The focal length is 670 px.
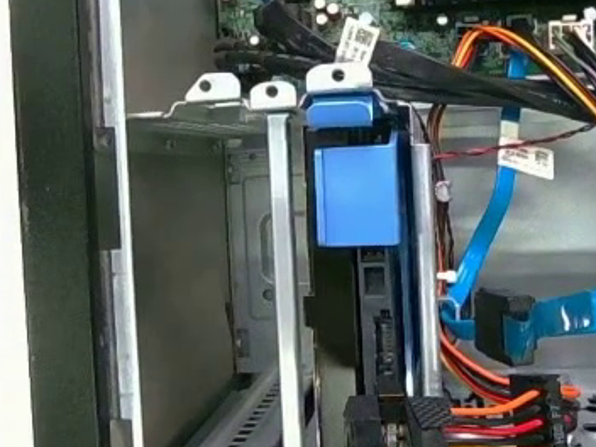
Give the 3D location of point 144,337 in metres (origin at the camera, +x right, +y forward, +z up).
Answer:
(-0.050, 0.230, -0.037)

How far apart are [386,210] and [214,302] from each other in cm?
15.7

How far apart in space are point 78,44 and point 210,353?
167 millimetres

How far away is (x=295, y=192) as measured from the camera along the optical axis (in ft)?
0.61

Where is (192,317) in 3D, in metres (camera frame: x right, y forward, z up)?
(-0.043, 0.283, -0.038)

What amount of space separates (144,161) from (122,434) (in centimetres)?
9.4

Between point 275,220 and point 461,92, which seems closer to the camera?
point 275,220

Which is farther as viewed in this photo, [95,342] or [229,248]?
[229,248]

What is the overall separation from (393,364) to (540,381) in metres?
0.04

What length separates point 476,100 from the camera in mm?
249

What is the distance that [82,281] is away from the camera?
17.6 cm

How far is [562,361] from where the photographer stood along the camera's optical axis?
325mm

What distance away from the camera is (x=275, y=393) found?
299mm

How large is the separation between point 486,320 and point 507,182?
58 millimetres

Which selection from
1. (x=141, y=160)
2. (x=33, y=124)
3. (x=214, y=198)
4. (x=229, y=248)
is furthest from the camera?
(x=229, y=248)

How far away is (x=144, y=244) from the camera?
236mm

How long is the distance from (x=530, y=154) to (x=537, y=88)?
2.6 cm

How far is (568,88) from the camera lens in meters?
0.24

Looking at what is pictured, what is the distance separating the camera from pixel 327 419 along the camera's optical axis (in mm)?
188

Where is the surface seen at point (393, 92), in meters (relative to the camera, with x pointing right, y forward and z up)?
(0.036, 0.251, 0.050)

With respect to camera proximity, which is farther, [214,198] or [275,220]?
[214,198]

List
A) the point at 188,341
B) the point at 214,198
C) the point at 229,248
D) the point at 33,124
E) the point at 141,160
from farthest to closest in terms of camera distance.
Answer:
the point at 229,248, the point at 214,198, the point at 188,341, the point at 141,160, the point at 33,124

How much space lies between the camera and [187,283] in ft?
0.91
